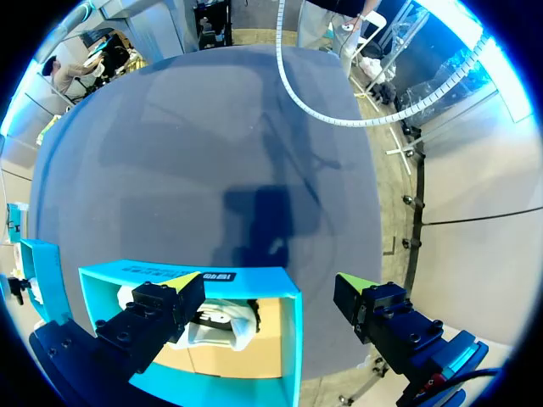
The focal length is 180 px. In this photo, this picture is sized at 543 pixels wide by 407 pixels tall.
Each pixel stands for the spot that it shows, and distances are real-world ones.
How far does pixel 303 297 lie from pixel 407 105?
1.977 metres

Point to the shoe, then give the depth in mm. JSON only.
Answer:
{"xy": [222, 322], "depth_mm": 254}

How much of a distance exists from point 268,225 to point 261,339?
0.790 feet

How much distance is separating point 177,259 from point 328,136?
0.416 metres

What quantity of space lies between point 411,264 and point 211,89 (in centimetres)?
174.4

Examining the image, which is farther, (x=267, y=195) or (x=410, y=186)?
(x=410, y=186)

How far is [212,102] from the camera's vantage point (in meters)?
0.362

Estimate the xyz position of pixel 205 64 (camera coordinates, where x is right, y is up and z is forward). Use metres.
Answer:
(-0.191, 0.427, 0.380)

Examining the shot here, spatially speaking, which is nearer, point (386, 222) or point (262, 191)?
point (262, 191)

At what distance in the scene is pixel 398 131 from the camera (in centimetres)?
132.4

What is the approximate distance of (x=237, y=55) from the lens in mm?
391

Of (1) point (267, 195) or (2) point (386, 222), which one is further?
(2) point (386, 222)

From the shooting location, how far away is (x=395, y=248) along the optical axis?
45.47 inches

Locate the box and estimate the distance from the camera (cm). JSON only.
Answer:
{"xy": [213, 275], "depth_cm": 25.5}

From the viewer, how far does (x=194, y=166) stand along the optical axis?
1.112ft

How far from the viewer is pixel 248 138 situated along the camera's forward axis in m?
0.355

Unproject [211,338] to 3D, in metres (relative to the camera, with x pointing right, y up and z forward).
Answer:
(-0.092, -0.208, 0.217)

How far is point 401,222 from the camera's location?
3.893 feet

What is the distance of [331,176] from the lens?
35.8cm
